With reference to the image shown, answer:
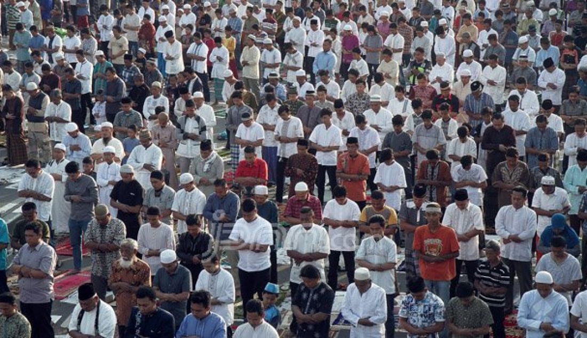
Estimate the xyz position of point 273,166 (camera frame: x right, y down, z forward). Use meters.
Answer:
(-0.36, -0.05, 22.27)

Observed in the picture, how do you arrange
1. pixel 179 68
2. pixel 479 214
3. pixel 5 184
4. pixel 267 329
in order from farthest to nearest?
pixel 179 68
pixel 5 184
pixel 479 214
pixel 267 329

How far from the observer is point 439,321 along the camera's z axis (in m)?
14.3

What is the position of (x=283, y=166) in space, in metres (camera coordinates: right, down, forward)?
(-0.18, -0.04, 21.78)

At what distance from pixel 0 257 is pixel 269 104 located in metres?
6.91

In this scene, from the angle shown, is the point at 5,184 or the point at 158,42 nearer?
the point at 5,184

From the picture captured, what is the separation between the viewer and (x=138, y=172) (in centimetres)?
2014

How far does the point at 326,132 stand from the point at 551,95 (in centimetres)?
641

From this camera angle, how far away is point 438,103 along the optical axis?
74.2 ft

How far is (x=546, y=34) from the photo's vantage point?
3106cm

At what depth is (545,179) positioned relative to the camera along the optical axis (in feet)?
57.4

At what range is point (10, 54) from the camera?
110 feet

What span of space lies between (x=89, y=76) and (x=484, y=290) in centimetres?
1358

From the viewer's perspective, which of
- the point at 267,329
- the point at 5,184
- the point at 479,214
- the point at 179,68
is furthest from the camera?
the point at 179,68

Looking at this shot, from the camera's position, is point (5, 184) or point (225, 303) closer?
point (225, 303)

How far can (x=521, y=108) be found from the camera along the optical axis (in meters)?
22.8

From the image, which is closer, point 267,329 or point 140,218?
point 267,329

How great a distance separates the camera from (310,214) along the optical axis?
53.6 feet

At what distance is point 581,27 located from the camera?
102ft

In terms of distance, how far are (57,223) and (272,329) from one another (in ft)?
23.7

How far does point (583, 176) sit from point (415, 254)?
3.69 m

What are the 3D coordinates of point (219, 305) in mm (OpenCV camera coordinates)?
(-901, 1668, 15219)

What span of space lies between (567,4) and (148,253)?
1932cm
